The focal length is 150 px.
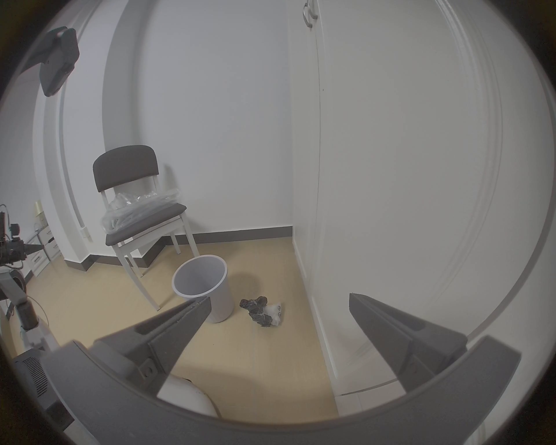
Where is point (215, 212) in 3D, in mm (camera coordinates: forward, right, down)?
(1038, -453, -77)

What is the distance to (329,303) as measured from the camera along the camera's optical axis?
0.368 meters

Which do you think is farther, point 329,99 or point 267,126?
point 267,126

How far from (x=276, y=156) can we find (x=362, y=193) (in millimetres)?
808

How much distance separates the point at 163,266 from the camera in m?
0.884

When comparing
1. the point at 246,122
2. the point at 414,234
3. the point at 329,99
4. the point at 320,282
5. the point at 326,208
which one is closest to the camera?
the point at 414,234

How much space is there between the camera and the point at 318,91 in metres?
0.290

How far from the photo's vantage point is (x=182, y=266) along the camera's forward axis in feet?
1.848

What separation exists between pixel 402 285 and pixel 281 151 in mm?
934

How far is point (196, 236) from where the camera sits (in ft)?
3.635

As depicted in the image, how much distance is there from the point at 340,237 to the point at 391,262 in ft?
0.467

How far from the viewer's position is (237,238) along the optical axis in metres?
1.150

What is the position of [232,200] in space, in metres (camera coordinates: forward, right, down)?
(1.010, -0.315, -0.162)

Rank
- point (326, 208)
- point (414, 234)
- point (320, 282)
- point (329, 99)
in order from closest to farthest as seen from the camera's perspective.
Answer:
point (414, 234) → point (329, 99) → point (326, 208) → point (320, 282)

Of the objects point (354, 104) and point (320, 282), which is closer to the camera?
point (354, 104)

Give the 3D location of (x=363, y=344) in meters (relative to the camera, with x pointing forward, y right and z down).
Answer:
(0.201, 0.155, 0.217)

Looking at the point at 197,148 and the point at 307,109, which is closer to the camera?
the point at 307,109

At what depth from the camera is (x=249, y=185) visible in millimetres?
978

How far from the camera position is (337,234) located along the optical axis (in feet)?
1.024

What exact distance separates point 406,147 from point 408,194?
50 mm

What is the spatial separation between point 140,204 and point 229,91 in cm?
79.1

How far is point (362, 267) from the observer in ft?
0.733

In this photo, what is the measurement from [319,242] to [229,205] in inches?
30.72
